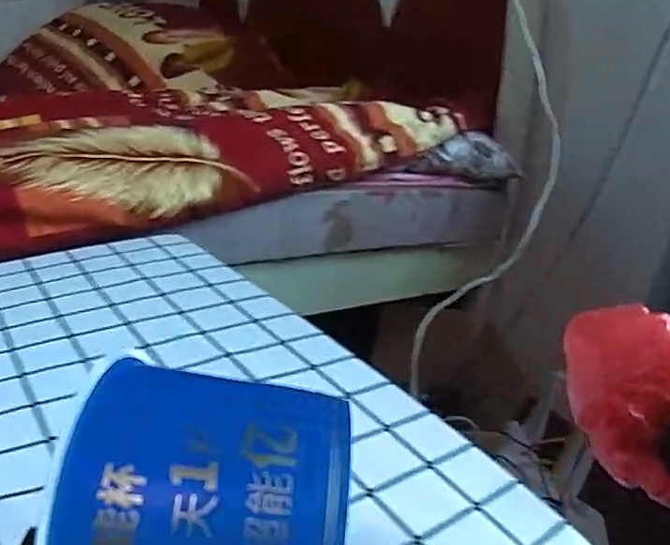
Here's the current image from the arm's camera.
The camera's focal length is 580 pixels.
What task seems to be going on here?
Possibly moving a red piece near a cup
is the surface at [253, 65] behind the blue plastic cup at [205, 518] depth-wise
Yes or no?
Yes
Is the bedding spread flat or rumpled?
Rumpled
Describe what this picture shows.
A blue cup with Chinese lettering is in front of a white table surface with a dark grid pattern, with a red fleshy-looking piece at the right edge and a bed with a red feather-print blanket behind.
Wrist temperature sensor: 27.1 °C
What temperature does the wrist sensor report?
The wrist sensor reports 27.1 °C.
